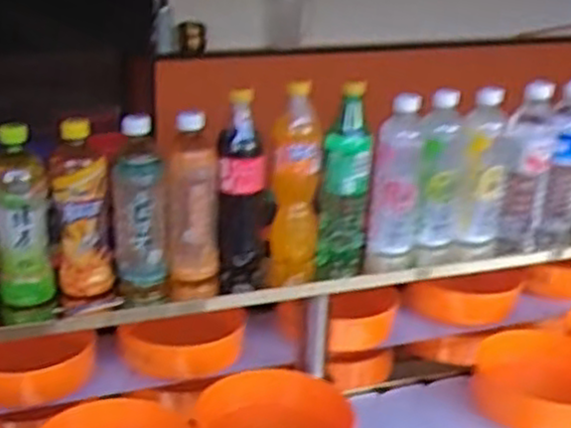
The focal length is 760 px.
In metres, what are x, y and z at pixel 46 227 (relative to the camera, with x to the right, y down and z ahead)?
(-0.298, 0.017, 0.929)

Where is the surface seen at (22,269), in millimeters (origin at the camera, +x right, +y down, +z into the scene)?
(-325, 68, 917)

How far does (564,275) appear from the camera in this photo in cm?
143.7

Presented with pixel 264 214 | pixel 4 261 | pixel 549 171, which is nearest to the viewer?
pixel 4 261

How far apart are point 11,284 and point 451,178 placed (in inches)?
24.27

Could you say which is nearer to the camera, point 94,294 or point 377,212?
point 94,294

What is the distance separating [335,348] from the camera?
4.038 ft

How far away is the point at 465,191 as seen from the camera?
1.115 m

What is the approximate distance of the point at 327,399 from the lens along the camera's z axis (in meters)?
1.012

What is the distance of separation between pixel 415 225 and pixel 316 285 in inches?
6.59

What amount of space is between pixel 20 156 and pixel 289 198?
359 millimetres

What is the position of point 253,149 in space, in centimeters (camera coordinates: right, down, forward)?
(-4.2, -8.4, 99.2)

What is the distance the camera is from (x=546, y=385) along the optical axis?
1070 millimetres

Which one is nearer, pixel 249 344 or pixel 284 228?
pixel 284 228

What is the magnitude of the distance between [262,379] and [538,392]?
0.384 metres

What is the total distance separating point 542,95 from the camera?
43.74 inches

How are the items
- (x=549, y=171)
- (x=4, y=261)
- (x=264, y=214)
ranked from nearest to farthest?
(x=4, y=261) → (x=264, y=214) → (x=549, y=171)

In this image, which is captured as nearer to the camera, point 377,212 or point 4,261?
point 4,261

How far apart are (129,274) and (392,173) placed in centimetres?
38.3

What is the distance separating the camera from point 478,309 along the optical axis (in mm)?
1332

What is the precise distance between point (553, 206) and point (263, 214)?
458mm

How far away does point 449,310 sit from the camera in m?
1.310

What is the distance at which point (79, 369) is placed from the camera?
3.705 ft
